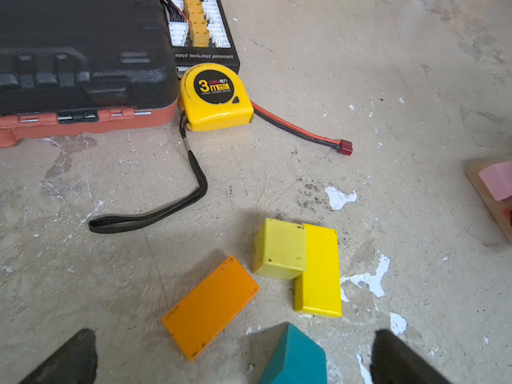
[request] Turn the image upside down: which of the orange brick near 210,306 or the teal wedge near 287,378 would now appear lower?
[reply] the orange brick
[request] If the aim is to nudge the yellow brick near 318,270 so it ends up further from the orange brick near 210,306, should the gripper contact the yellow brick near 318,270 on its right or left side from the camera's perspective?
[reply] left
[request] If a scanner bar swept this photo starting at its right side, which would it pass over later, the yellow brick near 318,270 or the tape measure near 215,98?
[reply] the tape measure
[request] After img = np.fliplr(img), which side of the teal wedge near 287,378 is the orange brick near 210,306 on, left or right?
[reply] right
